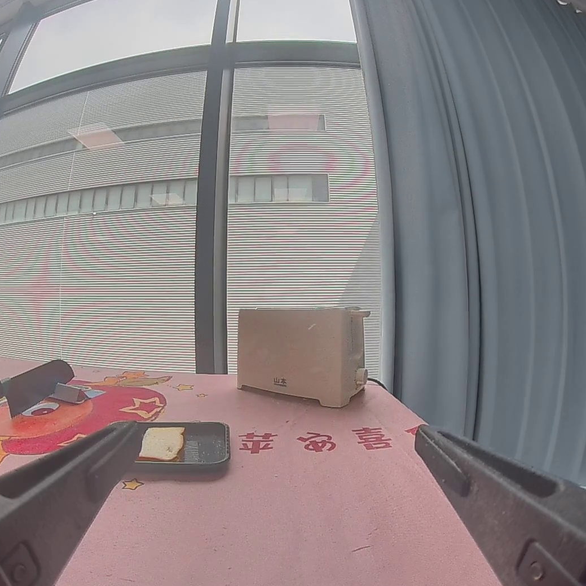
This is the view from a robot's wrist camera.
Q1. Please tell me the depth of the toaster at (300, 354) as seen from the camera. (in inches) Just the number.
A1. 19.3

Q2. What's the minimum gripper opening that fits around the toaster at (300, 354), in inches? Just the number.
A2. 6.0

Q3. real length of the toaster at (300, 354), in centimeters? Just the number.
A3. 23.7

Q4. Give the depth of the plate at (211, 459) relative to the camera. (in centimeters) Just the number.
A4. 28.1

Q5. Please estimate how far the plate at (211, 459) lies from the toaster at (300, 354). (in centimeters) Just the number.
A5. 24.3

